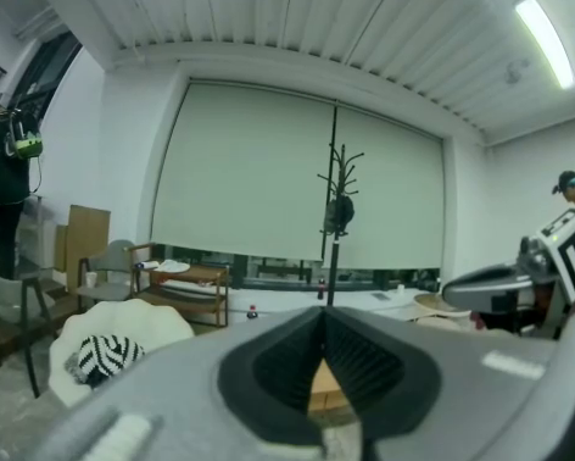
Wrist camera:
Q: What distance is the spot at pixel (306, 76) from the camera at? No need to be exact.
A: about 1.5 m
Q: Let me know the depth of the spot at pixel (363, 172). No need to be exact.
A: about 1.8 m
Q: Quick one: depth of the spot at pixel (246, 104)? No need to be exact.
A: about 1.7 m
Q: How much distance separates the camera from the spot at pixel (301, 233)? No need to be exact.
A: about 1.8 m
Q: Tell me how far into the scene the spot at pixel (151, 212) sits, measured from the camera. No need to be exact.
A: about 1.6 m
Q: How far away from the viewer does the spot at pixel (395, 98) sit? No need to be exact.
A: about 1.6 m
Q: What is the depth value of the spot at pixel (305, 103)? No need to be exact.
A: about 1.7 m
